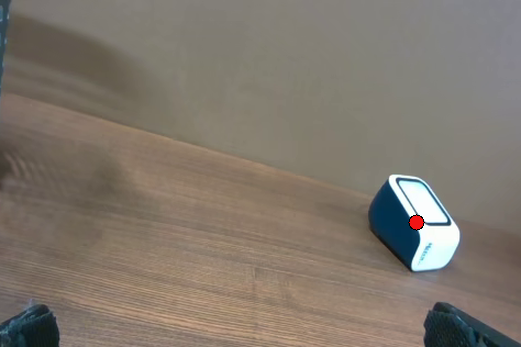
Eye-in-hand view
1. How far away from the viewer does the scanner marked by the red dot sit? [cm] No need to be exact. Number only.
47
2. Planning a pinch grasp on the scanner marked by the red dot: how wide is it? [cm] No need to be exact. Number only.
14
